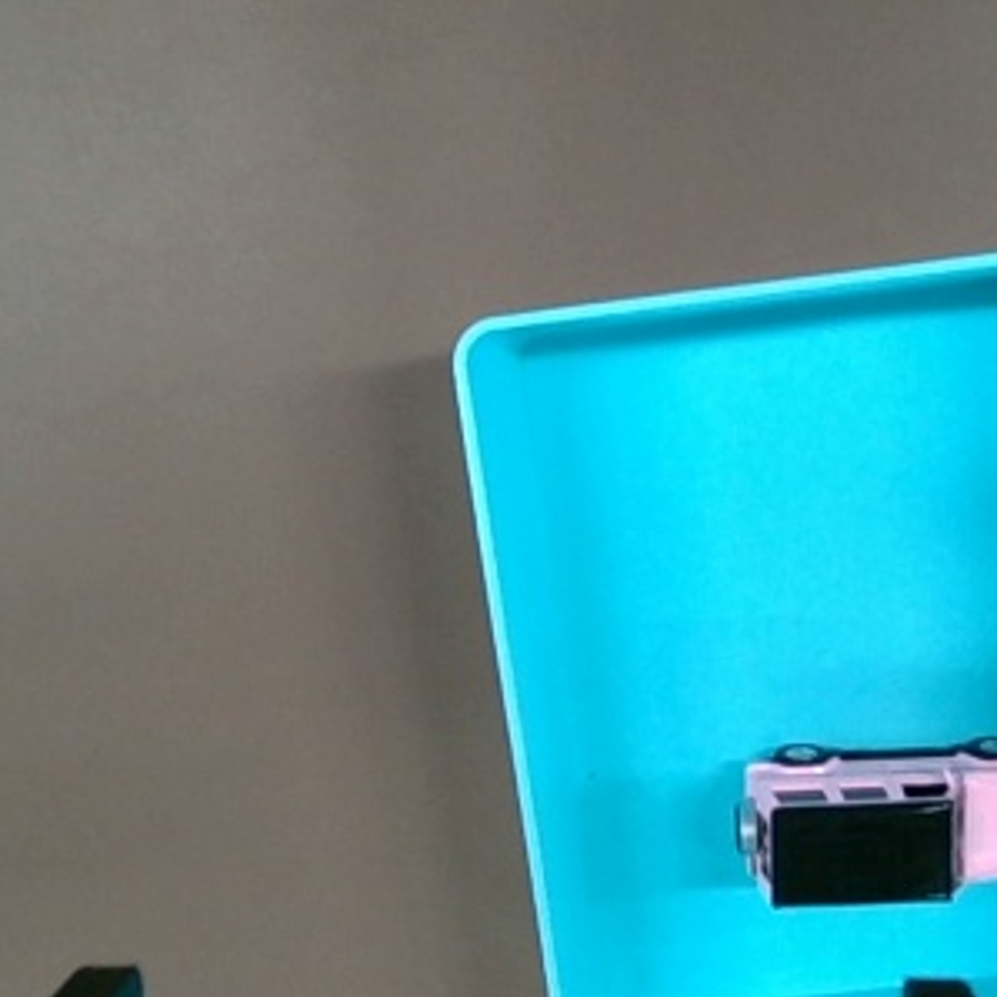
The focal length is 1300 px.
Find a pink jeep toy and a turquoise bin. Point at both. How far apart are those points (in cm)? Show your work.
Pink jeep toy: pixel (925, 821), depth ≈ 48.2 cm
Turquoise bin: pixel (895, 505), depth ≈ 52.0 cm
Offset across the image ≈ 11.9 cm
Depth offset = 52.0 − 48.2 = 3.8 cm
Straight-line distance = √(offset across the image² + depth offset²) = √(11.9² + 3.8²) = 12.5 cm
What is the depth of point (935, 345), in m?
0.507
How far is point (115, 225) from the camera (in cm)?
50.2
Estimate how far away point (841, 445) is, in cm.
51.5
